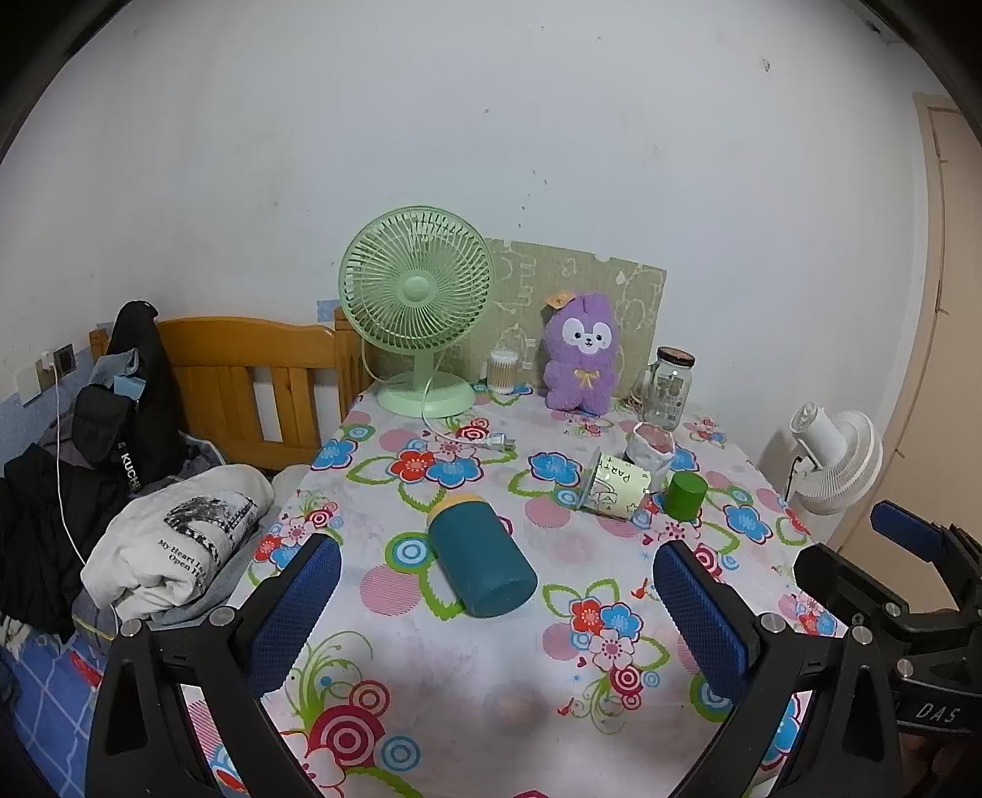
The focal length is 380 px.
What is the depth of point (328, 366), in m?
0.69
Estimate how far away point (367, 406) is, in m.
0.62
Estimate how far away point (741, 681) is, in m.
0.05
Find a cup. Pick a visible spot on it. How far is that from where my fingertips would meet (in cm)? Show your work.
Where the fingertips would meet: pixel (493, 527), depth ≈ 13.1 cm
Cup: pixel (615, 486), depth ≈ 39.4 cm
Forward = object depth - fingertip depth = 39.4 - 13.1 = 26.3 cm
Right of the fingertips ≈ 13.2 cm
Down from the fingertips ≈ 2.8 cm
Distance = √(forward² + right² + down²) = √(26.3² + 13.2² + 2.8²) = 29.6 cm
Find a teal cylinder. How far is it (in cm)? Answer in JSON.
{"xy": [489, 572], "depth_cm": 28.0}
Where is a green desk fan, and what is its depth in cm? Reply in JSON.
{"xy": [414, 278], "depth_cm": 45.4}
